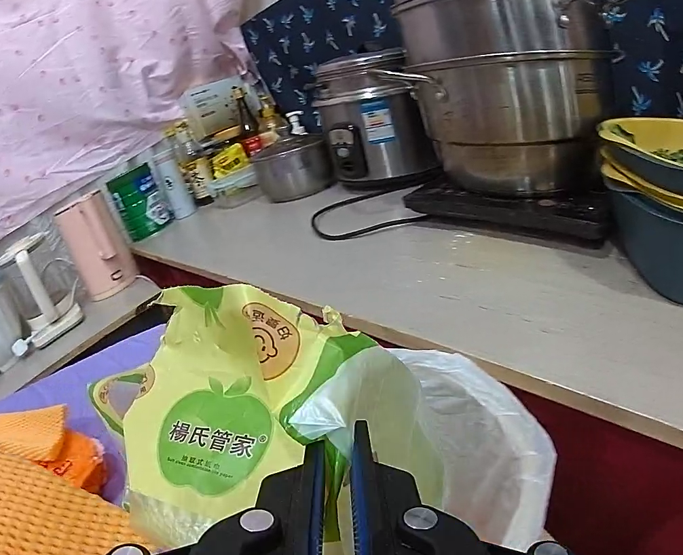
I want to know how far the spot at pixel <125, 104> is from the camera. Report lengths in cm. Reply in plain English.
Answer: The camera is separated from the spot at pixel <125, 104> by 100.9 centimeters.
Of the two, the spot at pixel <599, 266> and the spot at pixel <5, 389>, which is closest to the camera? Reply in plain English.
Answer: When the spot at pixel <599, 266> and the spot at pixel <5, 389> are compared by distance to the camera, the closer is the spot at pixel <599, 266>.
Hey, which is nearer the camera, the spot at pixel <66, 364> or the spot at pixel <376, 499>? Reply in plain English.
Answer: From the camera's viewpoint, the closer of the spot at pixel <66, 364> and the spot at pixel <376, 499> is the spot at pixel <376, 499>.
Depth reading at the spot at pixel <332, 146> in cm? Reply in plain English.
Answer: Looking through the camera, the spot at pixel <332, 146> is about 77.0 centimeters away.
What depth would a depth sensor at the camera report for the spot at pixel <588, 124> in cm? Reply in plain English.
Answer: Relative to the camera, the spot at pixel <588, 124> sits at a depth of 40.4 centimeters.
